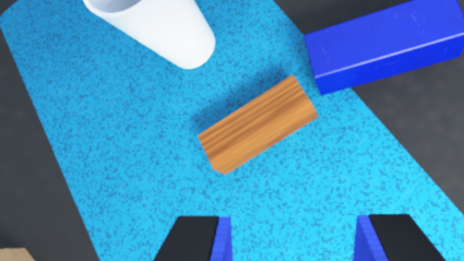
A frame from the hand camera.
Q1. In the end effector's frame, what displacement reaches the cup at (159,11)? [cm] No need to be exact. Digits only. Use signs: + is right and down and forward.
A1. -8, -4, 20

Q2. Which direction and how far sideways to align the fingertips with the block at (388,42)? [cm] No need to be exact. Digits only. Use signs: + is right.
A2. 8

Q3. How far sideways must you move the gripper to be aligned with point (300,82)? [cm] No need to be exact. Digits only. Use signs: + is right.
A3. 2

Q4. how far forward along the approach axis is the block at (388,42) relative to the finger tips
[cm] No need to be exact. Digits only.
A4. 19

Q5. What direction, left or right, puts the gripper in line with the block at (258,126)?
A5. left

Q6. How much does the wrist need to advance for the fingertips to be even with the block at (258,126)? [cm] No need to be exact. Digits only.
A6. 20

